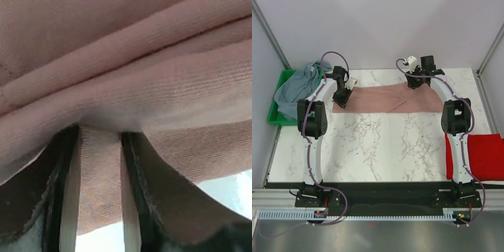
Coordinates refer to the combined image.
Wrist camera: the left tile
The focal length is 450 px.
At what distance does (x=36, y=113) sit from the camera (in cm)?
12.6

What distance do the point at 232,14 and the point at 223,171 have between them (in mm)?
61

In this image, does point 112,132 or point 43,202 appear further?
point 112,132

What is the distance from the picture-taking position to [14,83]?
133mm

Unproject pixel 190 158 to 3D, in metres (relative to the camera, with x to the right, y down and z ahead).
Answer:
(0.021, 0.011, 0.155)

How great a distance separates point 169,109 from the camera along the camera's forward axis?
12.1cm

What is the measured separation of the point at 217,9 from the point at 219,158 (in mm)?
57

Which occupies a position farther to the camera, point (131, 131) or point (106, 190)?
point (106, 190)

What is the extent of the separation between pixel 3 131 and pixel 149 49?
0.05 m

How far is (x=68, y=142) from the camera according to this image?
0.12m

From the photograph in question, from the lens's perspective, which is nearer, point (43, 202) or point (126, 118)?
point (43, 202)

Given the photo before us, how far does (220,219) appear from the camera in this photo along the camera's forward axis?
0.08 meters

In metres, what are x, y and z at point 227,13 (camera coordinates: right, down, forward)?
(0.026, -0.029, 0.116)

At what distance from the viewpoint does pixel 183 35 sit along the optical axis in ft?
0.39

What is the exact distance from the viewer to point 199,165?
6.17 inches

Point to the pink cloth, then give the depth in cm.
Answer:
(97, 176), 15.5 cm

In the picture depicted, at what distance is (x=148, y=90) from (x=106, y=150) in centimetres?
3.6

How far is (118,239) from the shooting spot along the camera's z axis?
193 mm
